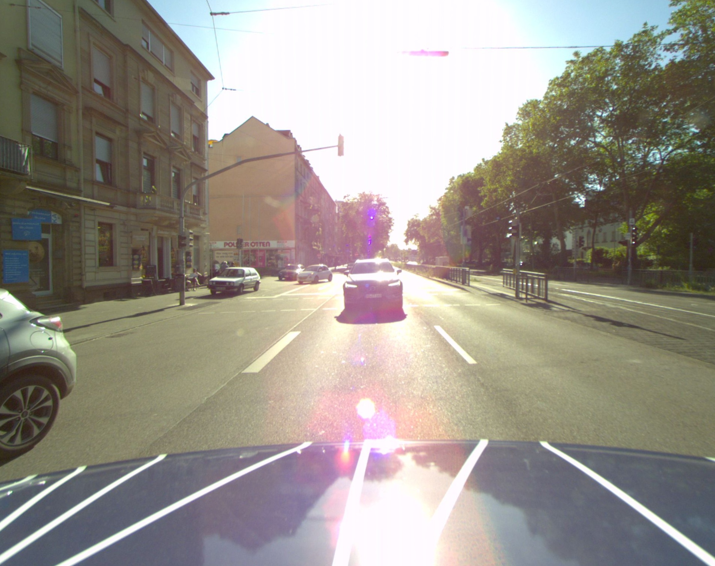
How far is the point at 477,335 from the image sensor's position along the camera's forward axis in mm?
7463

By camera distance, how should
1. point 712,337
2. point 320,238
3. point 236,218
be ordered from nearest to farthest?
1. point 712,337
2. point 236,218
3. point 320,238

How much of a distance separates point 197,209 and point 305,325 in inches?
557

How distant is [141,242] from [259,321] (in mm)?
9329

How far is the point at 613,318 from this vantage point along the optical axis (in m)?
8.97

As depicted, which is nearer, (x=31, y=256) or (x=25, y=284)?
(x=25, y=284)

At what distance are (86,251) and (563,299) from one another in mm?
18736

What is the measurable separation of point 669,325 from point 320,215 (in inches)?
2566

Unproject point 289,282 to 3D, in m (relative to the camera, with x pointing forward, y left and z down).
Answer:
(29.89, 5.82, -0.09)

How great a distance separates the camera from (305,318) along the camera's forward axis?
10.8m

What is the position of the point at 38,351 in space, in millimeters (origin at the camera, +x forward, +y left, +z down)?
(3336, 2975, 630)

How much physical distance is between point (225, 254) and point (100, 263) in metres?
36.2

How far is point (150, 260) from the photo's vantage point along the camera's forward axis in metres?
17.8

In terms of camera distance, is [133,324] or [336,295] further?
[336,295]

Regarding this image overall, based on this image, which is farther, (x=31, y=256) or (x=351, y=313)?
(x=31, y=256)

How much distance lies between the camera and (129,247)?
15846 millimetres

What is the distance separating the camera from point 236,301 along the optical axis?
54.4 feet

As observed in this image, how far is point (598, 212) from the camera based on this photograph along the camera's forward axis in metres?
41.2

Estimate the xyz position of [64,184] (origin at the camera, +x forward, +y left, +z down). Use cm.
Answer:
(1255, 1053, -356)

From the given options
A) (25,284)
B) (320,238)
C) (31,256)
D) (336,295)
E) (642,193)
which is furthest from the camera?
(320,238)

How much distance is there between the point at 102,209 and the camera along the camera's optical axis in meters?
14.2

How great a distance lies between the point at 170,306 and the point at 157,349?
784cm

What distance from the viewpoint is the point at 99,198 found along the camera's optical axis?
14269mm
